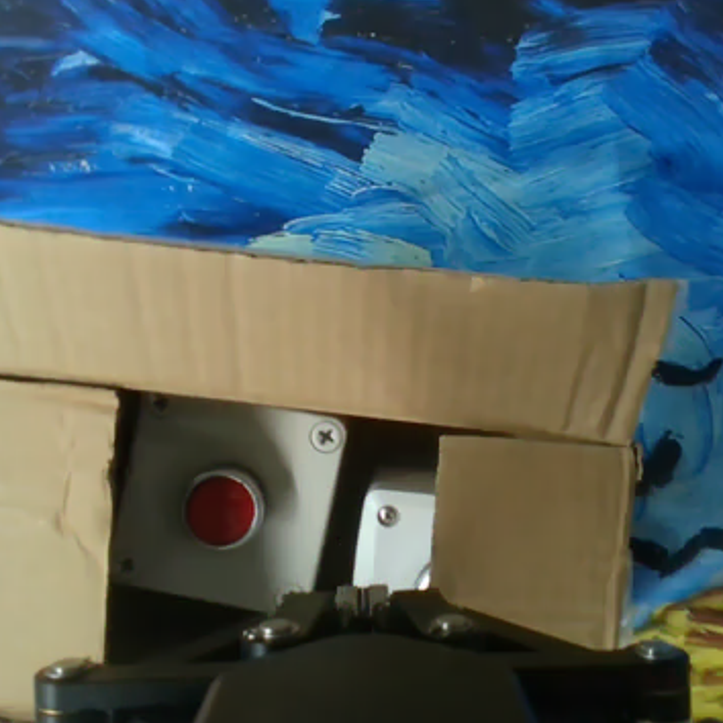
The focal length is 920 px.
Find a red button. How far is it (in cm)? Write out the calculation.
Pixel: (221, 511)
Edges: (186, 503), (258, 518)
Size in the image = sqrt((258 - 186)**2 + (518 - 503)**2) = 74 px
Actual size ~ 2.6 cm
Distance = focal length * actual size / size in the image = 920 * 2.6 / 74 = 32.3 cm
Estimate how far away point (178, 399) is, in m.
0.326
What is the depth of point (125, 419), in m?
0.292
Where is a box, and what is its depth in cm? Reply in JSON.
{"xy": [84, 317], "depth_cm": 25.8}
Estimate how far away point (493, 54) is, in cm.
39.9
